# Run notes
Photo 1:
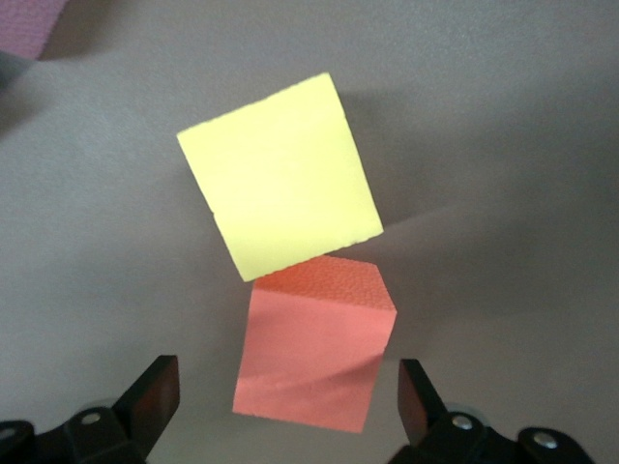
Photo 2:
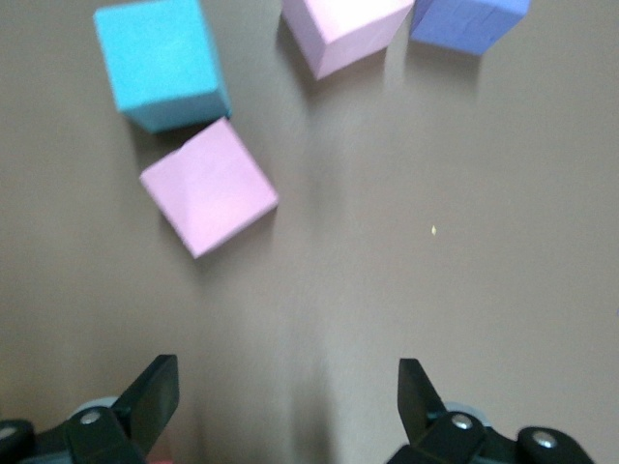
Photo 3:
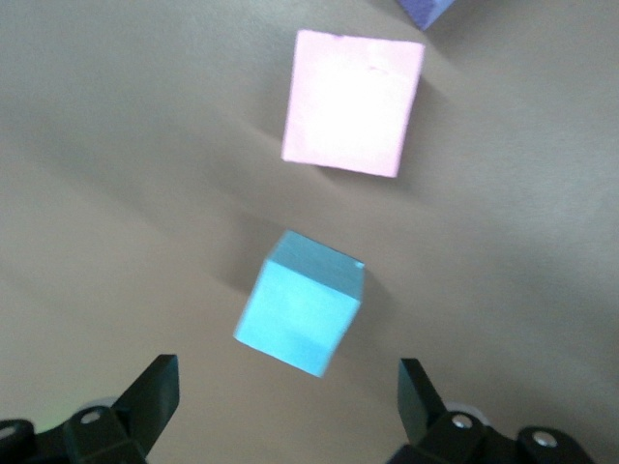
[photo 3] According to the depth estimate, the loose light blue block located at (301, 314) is 222 mm from the camera.
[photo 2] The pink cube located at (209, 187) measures 63 mm across.
